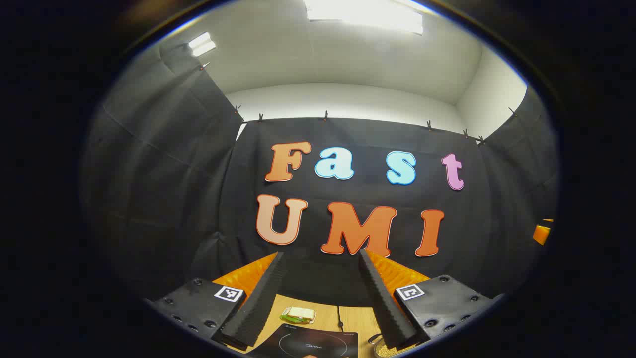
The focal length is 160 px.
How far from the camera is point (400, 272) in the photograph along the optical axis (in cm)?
8.3

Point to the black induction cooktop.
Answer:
(310,343)

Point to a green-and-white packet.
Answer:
(298, 314)

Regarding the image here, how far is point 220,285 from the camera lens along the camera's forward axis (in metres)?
0.07

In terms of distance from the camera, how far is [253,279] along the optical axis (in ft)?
0.28
